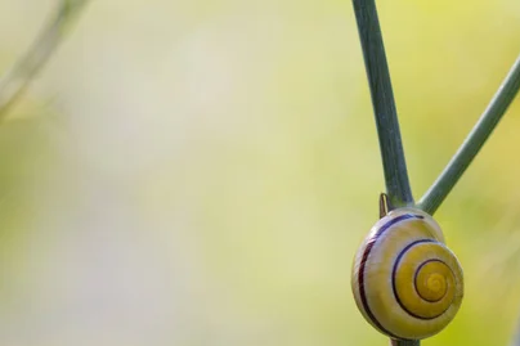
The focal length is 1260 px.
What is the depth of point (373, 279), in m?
0.209
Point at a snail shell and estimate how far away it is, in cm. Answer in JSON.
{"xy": [407, 277], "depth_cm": 20.8}
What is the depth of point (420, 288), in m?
0.207
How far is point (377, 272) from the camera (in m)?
0.210
